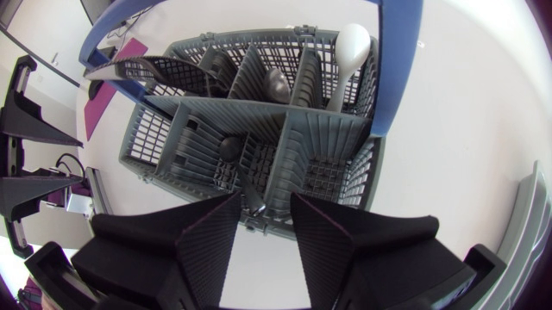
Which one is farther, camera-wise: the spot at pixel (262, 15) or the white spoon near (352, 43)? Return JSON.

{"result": "spot at pixel (262, 15)"}

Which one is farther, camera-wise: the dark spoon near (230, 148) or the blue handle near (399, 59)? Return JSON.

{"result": "dark spoon"}

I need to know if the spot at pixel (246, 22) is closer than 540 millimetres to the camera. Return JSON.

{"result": true}

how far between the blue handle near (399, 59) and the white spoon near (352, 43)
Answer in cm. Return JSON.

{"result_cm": 9.0}

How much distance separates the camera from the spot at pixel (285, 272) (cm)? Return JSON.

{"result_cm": 19.2}

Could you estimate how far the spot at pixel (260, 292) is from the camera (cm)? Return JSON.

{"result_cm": 19.1}

